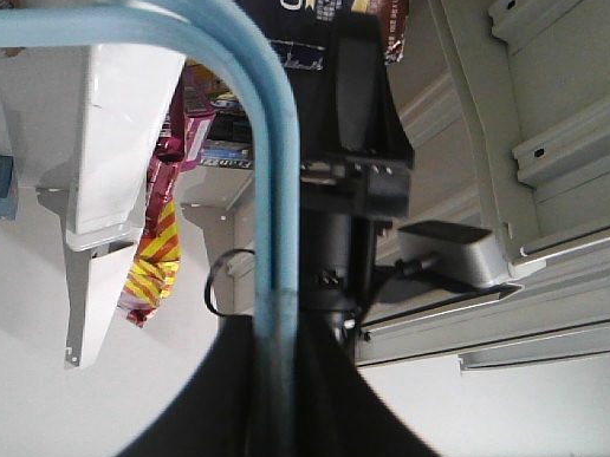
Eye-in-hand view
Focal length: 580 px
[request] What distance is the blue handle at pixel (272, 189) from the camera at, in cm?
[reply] 10.3 cm
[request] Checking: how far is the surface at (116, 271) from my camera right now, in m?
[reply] 0.400 m
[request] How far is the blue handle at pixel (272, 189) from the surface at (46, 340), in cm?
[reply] 129.4 cm
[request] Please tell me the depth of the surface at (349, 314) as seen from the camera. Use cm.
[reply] 31.8 cm
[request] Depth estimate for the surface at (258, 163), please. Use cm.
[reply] 10.4 cm
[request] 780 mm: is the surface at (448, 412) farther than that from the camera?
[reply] yes
